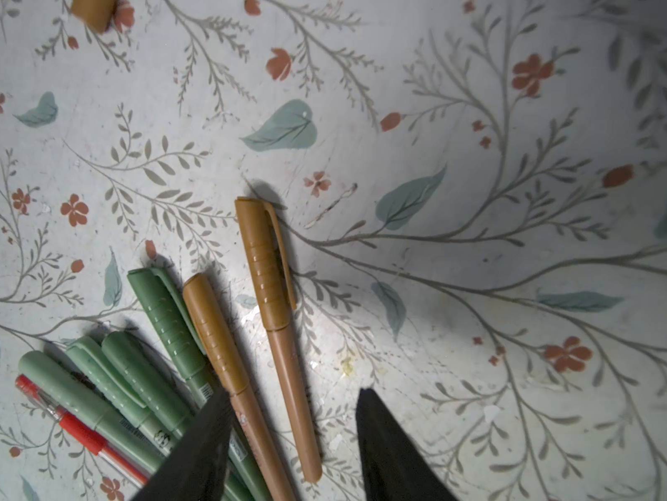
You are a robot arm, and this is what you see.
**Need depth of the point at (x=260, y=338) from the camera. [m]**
0.141 metres

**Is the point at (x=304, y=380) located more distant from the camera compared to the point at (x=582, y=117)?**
yes

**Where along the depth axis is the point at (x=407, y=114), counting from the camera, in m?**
0.118 metres

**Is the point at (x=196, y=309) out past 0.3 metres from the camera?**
no

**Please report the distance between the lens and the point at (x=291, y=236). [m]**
0.130 metres

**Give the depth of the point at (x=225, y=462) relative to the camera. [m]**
0.063 metres

